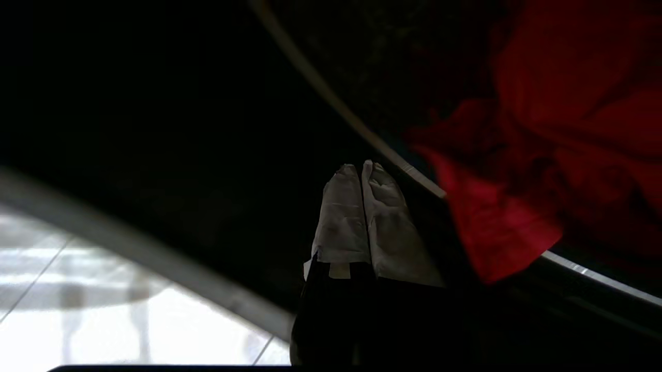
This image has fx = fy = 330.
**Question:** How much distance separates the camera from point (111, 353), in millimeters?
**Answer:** 462 millimeters

